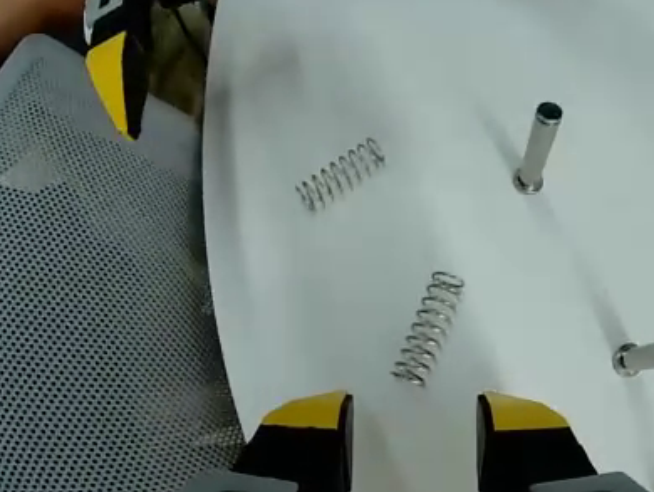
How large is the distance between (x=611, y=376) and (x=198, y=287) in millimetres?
251

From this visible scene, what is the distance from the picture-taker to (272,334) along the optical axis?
18.1 cm

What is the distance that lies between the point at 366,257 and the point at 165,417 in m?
0.15

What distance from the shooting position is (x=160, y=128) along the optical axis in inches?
9.85

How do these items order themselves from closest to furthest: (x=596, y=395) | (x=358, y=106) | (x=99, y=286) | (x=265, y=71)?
1. (x=596, y=395)
2. (x=99, y=286)
3. (x=358, y=106)
4. (x=265, y=71)

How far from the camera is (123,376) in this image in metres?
0.17

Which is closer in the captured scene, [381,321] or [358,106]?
[381,321]

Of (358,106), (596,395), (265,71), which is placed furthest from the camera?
(265,71)

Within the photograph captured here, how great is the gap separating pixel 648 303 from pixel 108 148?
0.34m

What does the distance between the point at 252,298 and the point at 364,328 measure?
6.6 centimetres

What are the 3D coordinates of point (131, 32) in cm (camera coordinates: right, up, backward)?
(-9.1, 8.9, -11.7)

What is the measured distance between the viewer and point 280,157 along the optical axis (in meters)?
0.23

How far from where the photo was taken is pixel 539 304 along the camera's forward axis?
142 millimetres

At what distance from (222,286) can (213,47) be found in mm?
269

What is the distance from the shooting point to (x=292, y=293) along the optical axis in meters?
0.19

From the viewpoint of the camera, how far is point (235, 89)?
0.903 feet

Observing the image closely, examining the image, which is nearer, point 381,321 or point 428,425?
point 428,425

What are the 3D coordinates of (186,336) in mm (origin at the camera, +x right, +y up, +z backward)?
(-94, -58, -217)

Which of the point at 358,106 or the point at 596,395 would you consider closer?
the point at 596,395

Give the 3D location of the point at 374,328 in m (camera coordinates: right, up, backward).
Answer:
(0.022, -0.039, -0.165)

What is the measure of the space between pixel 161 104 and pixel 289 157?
0.427ft

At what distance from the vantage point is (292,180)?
21.5cm

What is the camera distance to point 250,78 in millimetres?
276
